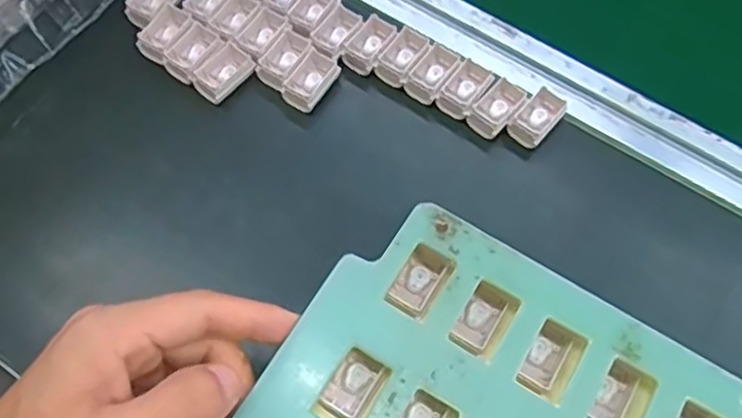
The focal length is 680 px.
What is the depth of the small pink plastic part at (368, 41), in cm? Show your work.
Endpoints: (384, 20), (351, 70)
Actual size ≈ 3.7 cm
Apparent size = sqrt((384 - 351)^2 + (70 - 20)^2) = 60 px
Distance from the camera = focal length * actual size / apparent size = 680 * 3.7 / 60 = 41.9 cm
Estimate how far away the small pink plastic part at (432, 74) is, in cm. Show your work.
Endpoints: (448, 49), (413, 98)
Actual size ≈ 3.6 cm
Apparent size = sqrt((448 - 413)^2 + (98 - 49)^2) = 60 px
Distance from the camera = focal length * actual size / apparent size = 680 * 3.6 / 60 = 40.8 cm
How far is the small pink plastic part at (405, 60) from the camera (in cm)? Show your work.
Endpoints: (417, 32), (383, 81)
Actual size ≈ 3.7 cm
Apparent size = sqrt((417 - 383)^2 + (81 - 32)^2) = 60 px
Distance from the camera = focal length * actual size / apparent size = 680 * 3.7 / 60 = 41.9 cm
